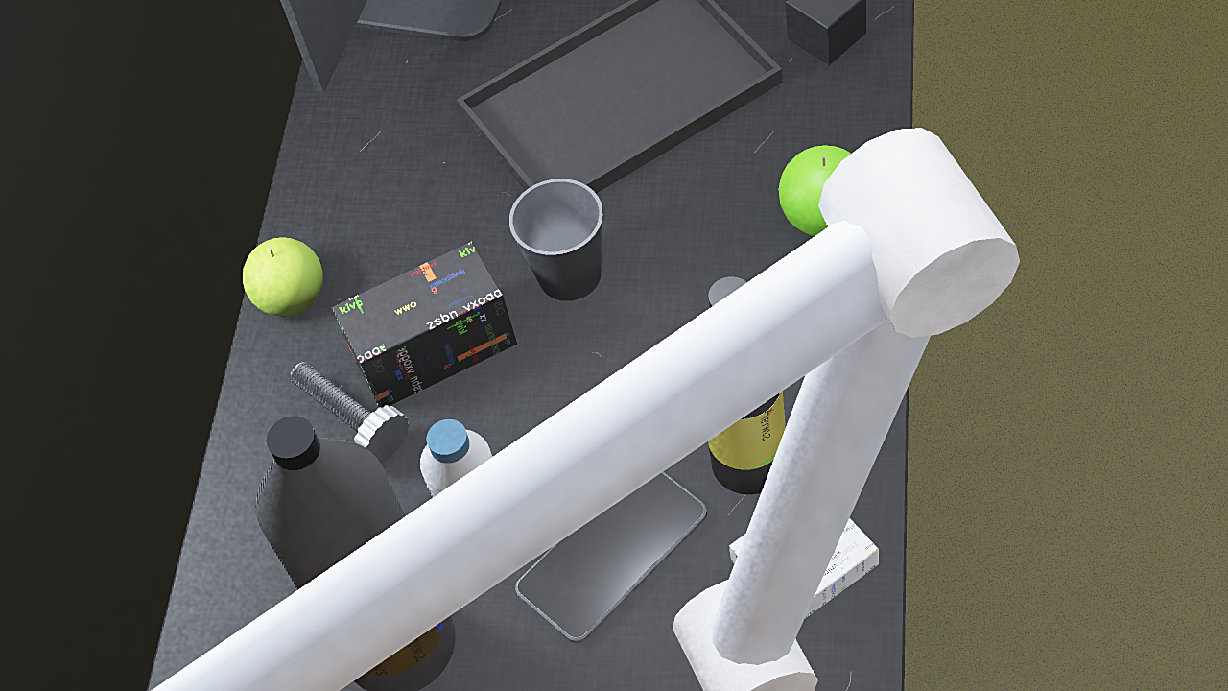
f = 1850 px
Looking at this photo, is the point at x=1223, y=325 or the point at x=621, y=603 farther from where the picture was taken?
The point at x=1223, y=325
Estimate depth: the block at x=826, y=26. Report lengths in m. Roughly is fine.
1.6 m
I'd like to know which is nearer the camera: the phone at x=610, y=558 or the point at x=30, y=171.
The phone at x=610, y=558
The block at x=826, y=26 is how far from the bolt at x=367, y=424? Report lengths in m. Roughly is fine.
0.5 m
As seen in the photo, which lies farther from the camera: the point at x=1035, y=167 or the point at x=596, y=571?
The point at x=1035, y=167
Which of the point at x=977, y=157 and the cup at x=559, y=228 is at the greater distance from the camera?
The point at x=977, y=157
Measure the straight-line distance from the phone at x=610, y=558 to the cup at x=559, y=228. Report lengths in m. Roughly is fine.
0.3 m
